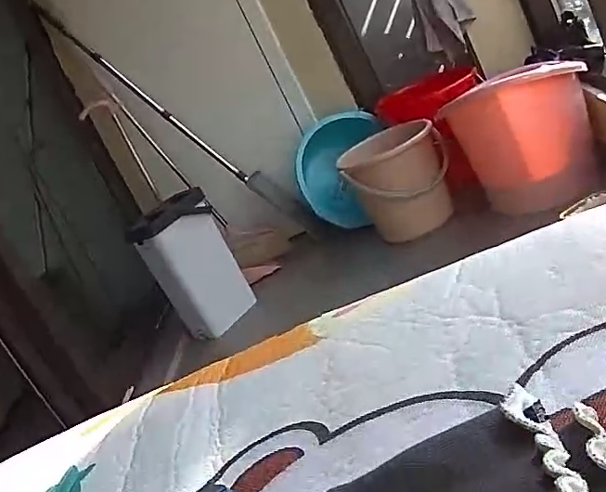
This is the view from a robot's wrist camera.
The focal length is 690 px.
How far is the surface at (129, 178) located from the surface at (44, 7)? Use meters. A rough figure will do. ~0.7 m
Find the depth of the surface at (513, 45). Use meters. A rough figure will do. ~2.1 m
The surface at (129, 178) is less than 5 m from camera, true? Yes
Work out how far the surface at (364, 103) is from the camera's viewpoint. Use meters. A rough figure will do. ~2.2 m
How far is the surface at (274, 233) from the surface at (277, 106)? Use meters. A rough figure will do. ~0.4 m
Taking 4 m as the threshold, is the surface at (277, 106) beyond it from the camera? No
